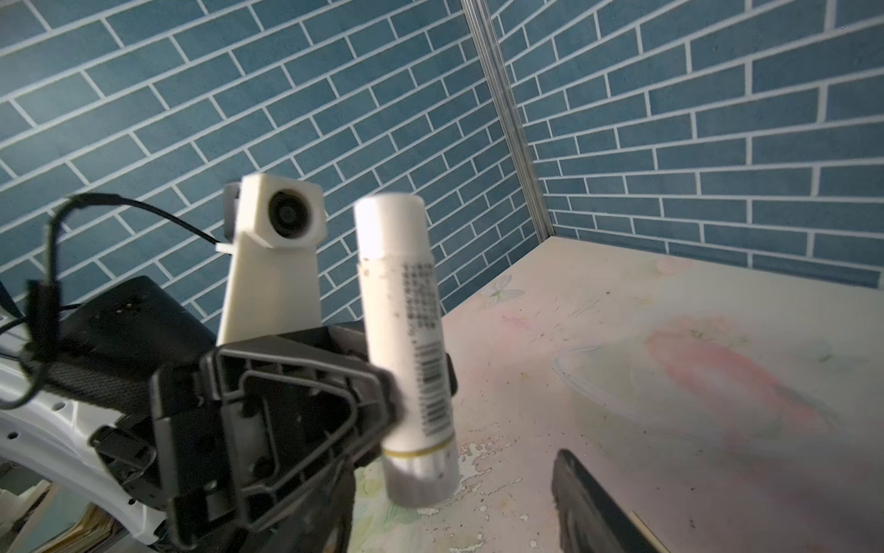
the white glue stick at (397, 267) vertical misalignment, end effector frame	up 2.0 inches
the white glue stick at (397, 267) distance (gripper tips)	2.3 inches
